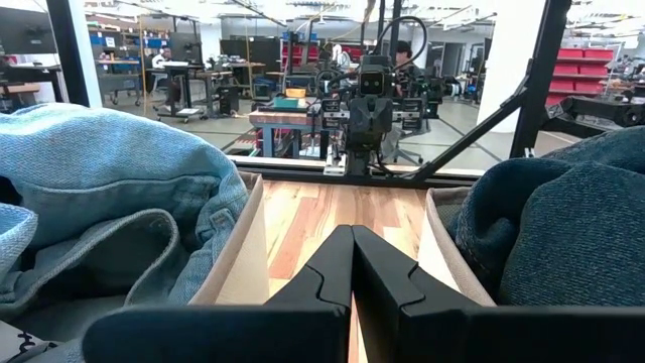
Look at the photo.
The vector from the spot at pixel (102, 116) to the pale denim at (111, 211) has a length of 4.5cm.
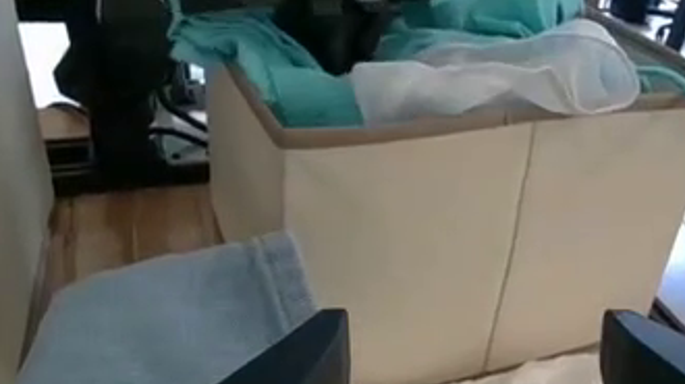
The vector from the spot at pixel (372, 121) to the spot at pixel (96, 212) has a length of 36.6cm.
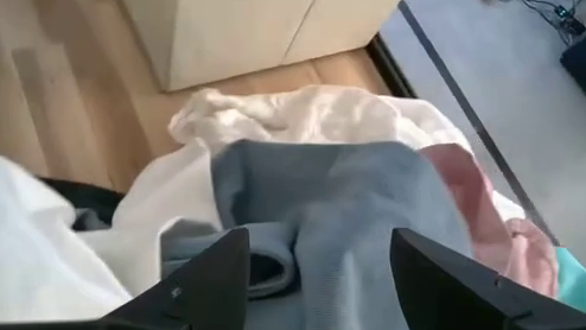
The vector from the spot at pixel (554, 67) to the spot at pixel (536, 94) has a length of 37.1cm.
